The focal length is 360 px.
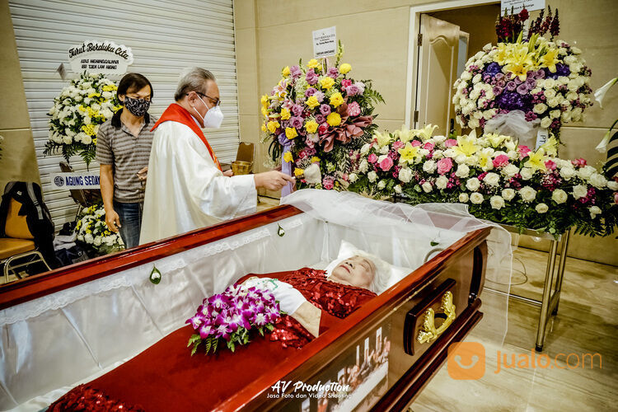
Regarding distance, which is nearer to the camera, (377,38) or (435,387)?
(435,387)

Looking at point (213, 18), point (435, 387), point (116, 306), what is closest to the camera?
point (116, 306)

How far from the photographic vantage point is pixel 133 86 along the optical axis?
2.48 metres

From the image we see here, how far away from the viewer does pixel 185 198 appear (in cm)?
202

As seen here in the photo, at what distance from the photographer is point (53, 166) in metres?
4.11

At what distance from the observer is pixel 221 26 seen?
18.9ft

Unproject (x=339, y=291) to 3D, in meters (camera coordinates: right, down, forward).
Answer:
(0.14, 0.39, 1.67)

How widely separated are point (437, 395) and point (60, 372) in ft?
5.85

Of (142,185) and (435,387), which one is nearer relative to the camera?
(435,387)

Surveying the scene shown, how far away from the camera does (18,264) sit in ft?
9.48

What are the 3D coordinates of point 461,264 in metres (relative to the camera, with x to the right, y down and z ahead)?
(0.66, 0.25, 1.57)

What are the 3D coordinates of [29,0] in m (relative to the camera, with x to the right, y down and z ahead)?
(-2.97, -2.18, 3.83)

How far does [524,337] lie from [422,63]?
10.3 feet

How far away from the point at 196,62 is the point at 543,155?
4.96m

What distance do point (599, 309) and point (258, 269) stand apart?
8.69 feet

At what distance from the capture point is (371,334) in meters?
1.04

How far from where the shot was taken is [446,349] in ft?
5.00

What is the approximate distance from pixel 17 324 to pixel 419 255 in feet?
6.16

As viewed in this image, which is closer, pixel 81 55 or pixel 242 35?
pixel 81 55

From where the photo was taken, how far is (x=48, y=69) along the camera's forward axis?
13.1ft

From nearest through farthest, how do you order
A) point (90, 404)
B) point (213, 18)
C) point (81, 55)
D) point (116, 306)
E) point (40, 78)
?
1. point (90, 404)
2. point (116, 306)
3. point (81, 55)
4. point (40, 78)
5. point (213, 18)

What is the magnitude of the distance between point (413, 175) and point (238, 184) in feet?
3.52

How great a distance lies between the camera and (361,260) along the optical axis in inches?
76.4
